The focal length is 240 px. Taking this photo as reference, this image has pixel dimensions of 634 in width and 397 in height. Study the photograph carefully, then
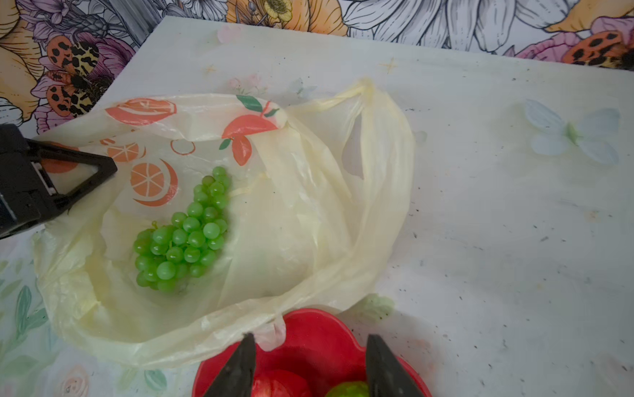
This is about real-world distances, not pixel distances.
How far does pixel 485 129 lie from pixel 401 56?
0.570ft

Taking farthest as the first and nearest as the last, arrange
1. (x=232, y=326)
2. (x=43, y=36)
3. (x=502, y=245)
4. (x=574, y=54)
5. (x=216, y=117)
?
(x=43, y=36) → (x=574, y=54) → (x=502, y=245) → (x=216, y=117) → (x=232, y=326)

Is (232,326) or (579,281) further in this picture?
(579,281)

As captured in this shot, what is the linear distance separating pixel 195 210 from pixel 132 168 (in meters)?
0.08

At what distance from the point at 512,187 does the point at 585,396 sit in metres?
0.20

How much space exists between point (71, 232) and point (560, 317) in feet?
1.57

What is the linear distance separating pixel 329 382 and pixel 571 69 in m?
0.50

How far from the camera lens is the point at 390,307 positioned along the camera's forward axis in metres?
0.27

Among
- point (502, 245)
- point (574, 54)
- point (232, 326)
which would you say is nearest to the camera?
point (232, 326)

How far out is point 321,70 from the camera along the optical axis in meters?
0.42

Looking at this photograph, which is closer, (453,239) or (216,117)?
(216,117)

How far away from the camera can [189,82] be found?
46.0 centimetres

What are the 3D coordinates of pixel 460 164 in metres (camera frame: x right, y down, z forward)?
(0.186, -0.040, 0.323)

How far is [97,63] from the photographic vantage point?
1.719ft

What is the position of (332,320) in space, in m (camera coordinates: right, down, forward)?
(0.013, 0.107, 0.222)

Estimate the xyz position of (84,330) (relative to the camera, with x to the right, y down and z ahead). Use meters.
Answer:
(-0.195, 0.103, 0.193)

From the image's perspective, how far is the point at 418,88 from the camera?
381 mm

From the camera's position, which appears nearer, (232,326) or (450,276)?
(232,326)

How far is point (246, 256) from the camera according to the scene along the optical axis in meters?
0.31

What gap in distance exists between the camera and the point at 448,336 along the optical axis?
9.78 inches

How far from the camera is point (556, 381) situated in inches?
8.81

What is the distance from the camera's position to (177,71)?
0.48 meters

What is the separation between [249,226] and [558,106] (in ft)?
1.44
